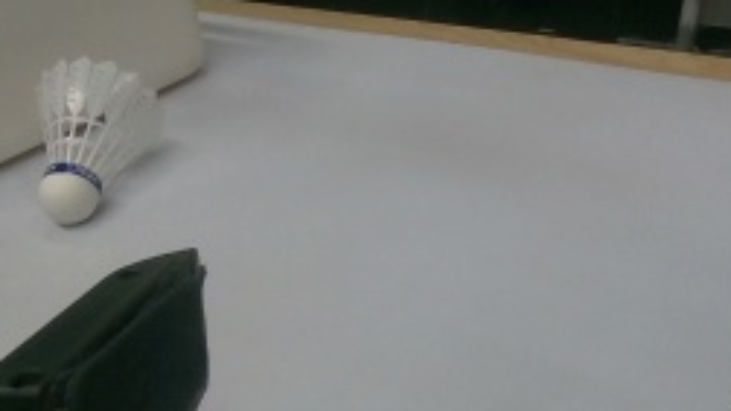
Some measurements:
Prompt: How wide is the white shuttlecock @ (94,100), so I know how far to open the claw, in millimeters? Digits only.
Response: 51

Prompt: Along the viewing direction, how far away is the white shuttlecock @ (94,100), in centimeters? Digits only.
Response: 31.1

